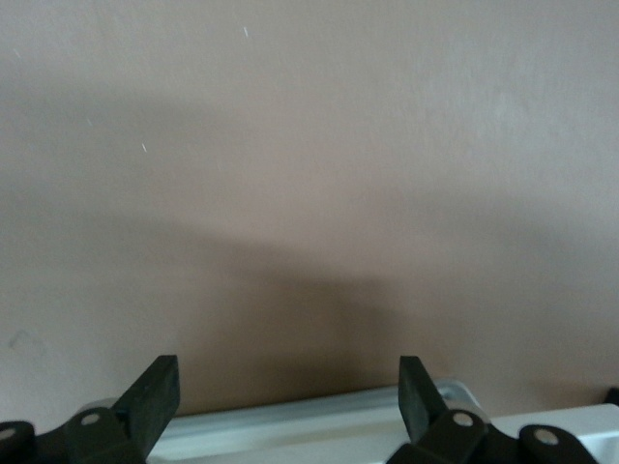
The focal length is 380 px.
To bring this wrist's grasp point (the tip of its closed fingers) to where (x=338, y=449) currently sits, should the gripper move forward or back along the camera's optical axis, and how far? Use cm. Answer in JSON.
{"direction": "forward", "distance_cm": 4.1}

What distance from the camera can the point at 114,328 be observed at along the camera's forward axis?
281 mm

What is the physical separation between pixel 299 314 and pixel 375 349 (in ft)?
0.23

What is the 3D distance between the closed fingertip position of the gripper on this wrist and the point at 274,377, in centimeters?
14.9

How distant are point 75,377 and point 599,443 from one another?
0.35 metres

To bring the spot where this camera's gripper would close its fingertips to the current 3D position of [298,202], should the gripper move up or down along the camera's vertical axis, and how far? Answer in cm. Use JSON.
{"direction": "up", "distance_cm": 8.5}

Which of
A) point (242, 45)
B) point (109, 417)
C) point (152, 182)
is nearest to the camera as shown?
point (109, 417)

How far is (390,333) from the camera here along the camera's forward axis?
0.964 feet

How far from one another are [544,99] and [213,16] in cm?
21.2

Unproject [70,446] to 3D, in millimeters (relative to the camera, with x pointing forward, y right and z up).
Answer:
(96, -62, -54)

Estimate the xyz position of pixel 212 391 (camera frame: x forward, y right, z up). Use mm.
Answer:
(304, -82, -127)

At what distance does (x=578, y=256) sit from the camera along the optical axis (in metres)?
0.28

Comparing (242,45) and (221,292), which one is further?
(221,292)

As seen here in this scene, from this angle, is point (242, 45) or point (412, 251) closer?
point (242, 45)

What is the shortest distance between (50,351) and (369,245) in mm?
256

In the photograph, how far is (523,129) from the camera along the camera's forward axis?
24.5 centimetres

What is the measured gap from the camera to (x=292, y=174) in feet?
0.82

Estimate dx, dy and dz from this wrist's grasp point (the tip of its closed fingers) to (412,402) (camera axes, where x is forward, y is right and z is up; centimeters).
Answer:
(-3.5, 4.5, 0.5)

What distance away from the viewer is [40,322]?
276mm

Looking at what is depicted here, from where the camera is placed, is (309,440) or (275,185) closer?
(275,185)

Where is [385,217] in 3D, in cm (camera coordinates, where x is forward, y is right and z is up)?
(26.1, 5.1, 1.3)

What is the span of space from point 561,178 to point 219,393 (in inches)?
12.01

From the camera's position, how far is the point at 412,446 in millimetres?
88

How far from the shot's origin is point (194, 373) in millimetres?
297

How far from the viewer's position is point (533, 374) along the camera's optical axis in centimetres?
31.4

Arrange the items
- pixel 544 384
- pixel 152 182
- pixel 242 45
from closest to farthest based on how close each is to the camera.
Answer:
pixel 242 45 → pixel 152 182 → pixel 544 384

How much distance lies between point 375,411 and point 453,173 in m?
0.19
